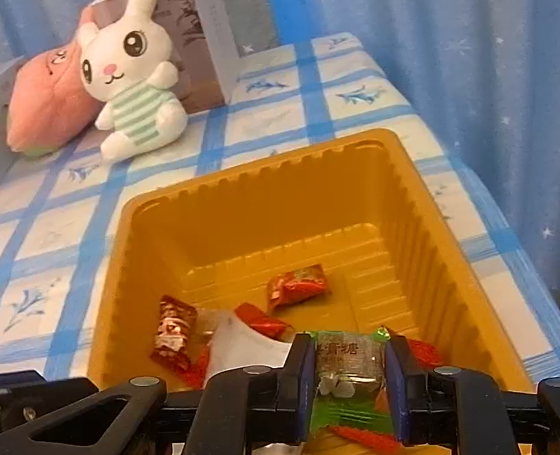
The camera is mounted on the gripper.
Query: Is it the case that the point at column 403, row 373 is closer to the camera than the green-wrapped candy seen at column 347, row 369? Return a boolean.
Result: True
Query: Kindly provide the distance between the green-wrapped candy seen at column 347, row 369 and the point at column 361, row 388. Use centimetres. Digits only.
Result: 0.6
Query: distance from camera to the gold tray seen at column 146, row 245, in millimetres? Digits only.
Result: 373
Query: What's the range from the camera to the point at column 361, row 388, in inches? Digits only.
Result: 5.0
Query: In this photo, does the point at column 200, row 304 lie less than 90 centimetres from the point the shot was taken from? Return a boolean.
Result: True
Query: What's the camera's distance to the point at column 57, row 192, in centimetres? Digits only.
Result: 58.3
